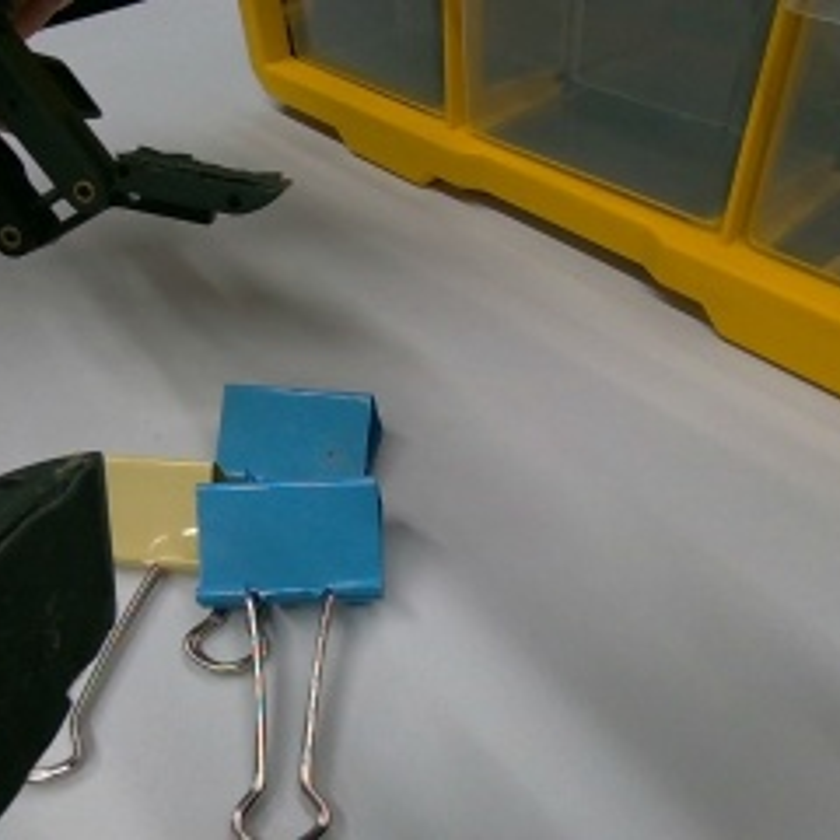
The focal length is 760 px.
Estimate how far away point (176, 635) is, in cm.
17.7
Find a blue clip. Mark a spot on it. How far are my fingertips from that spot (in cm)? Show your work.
Where the fingertips would meet: pixel (465, 464), depth ≈ 11.2 cm
Blue clip: pixel (299, 435), depth ≈ 19.9 cm
Forward = object depth − fingertip depth = 19.9 − 11.2 = 8.7 cm
Right of the fingertips ≈ -3.6 cm
Down from the fingertips ≈ -0.2 cm
Straight-line distance = √(forward² + right² + down²) = √(8.7² + (-3.6)² + (-0.2)²) = 9.4 cm
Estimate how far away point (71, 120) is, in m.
0.18
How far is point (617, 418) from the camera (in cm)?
21.3
